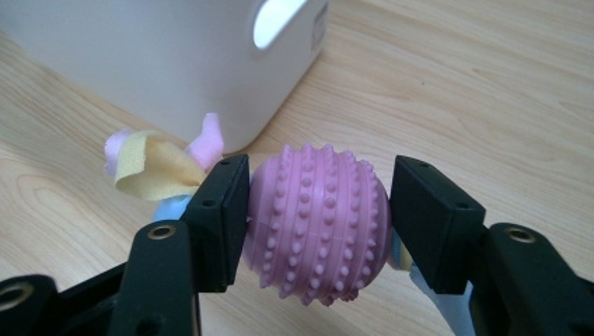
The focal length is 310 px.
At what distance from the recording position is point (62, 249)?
8.38 inches

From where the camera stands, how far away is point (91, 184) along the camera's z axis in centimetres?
23.5

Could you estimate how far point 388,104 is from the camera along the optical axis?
0.877 ft

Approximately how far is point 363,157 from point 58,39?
225 millimetres

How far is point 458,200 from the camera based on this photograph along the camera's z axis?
0.248 ft

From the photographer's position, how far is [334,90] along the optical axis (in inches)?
10.82

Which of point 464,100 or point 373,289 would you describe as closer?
point 373,289

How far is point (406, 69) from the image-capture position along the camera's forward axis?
285 millimetres

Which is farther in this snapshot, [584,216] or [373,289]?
[584,216]

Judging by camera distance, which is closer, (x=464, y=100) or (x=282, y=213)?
(x=282, y=213)

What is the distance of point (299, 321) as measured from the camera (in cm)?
19.3

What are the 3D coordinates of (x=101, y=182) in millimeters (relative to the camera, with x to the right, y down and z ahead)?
(-151, 11, 235)

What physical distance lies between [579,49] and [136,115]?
418 millimetres

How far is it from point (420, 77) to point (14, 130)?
1.183ft

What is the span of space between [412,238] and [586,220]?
0.722 feet

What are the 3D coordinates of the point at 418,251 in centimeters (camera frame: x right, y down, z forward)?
(3.5, 2.4, 8.8)

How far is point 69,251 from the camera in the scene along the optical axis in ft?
0.697

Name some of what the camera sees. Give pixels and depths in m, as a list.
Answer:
- pink spiked ball (318,219): 0.093 m
